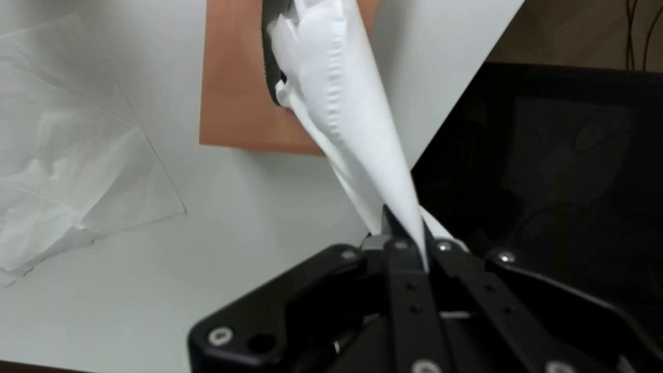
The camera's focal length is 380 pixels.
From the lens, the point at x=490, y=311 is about 8.8 cm away.
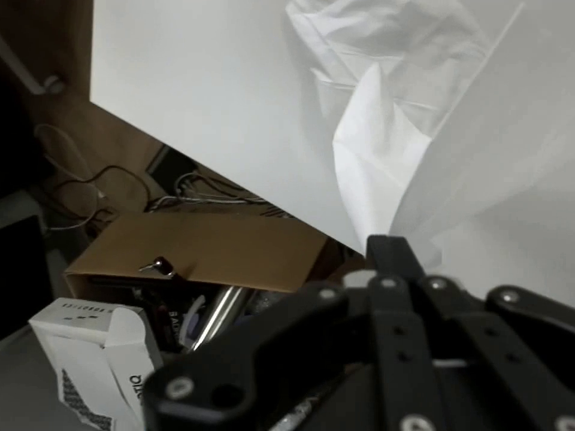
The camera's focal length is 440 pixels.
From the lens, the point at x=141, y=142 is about 160.3 cm away.
